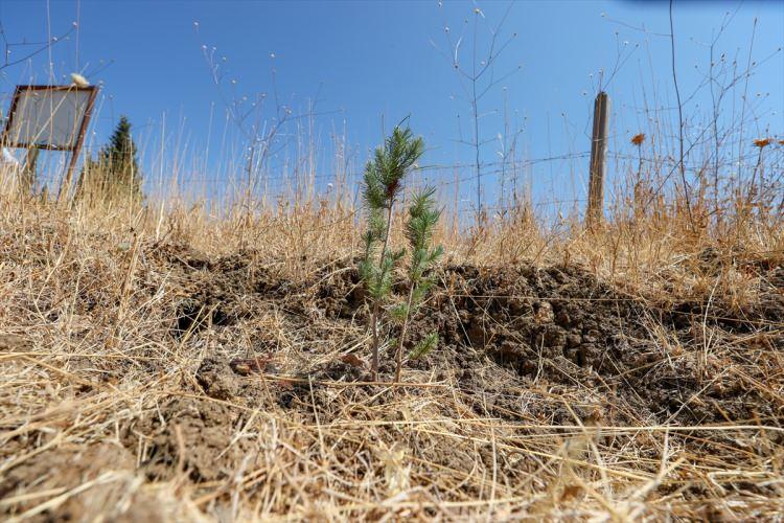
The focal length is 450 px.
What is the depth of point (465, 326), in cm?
195.4
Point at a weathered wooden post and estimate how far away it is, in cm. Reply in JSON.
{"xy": [598, 161], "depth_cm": 327.1}
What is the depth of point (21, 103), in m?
2.718
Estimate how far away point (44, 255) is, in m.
2.119
